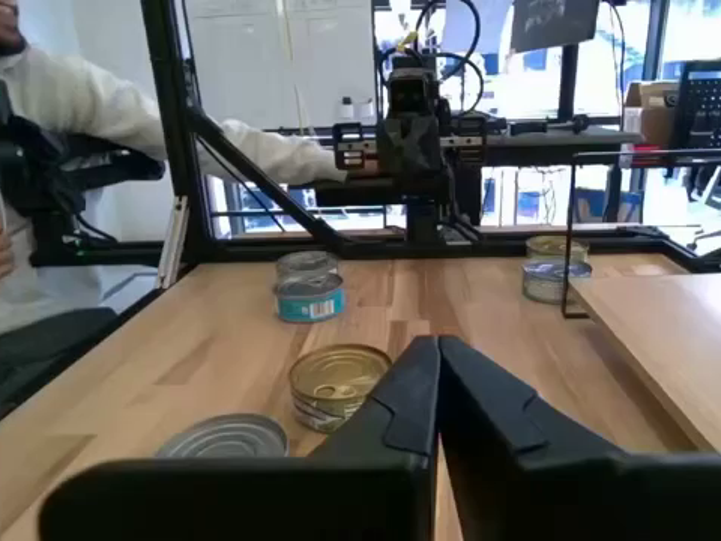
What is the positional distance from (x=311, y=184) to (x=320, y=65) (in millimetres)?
3196

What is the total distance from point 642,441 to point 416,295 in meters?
0.320

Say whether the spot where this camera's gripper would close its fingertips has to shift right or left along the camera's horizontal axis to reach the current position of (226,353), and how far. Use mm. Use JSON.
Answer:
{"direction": "left", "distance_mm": 153}

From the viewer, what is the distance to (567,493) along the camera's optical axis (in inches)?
1.67

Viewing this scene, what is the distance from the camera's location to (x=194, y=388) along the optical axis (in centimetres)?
44.7

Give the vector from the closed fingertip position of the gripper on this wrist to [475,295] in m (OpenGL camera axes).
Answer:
(0.126, -0.012, -0.493)

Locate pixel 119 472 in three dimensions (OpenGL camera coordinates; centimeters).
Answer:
(-1.7, -1.5, -3.6)

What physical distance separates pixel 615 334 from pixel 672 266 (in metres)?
0.327

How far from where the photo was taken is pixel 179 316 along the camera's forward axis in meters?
0.603

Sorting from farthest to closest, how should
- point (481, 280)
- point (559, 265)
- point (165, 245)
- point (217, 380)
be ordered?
point (165, 245)
point (481, 280)
point (559, 265)
point (217, 380)

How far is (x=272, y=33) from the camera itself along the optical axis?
3532 millimetres

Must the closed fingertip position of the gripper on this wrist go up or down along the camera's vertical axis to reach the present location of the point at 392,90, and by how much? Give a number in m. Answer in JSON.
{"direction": "up", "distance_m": 0.230}

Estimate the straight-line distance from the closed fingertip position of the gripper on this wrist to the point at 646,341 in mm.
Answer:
350

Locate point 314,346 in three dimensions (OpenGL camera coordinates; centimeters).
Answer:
(-4.6, -7.8, -50.7)

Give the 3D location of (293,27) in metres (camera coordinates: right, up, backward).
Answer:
(-0.480, 1.755, -3.556)

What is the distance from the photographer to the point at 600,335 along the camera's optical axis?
48.1cm

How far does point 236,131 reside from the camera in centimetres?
76.7

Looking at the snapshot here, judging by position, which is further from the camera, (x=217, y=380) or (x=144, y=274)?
(x=144, y=274)

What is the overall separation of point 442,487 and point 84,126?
0.778m

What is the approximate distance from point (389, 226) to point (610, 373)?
44.1 cm

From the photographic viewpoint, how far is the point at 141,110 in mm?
812

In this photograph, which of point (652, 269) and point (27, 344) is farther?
point (652, 269)

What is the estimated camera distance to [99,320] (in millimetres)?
608

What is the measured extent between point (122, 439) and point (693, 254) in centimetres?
69.6

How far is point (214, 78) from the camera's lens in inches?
142.79

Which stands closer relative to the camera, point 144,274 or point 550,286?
point 550,286

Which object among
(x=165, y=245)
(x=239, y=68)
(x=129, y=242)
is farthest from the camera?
(x=239, y=68)
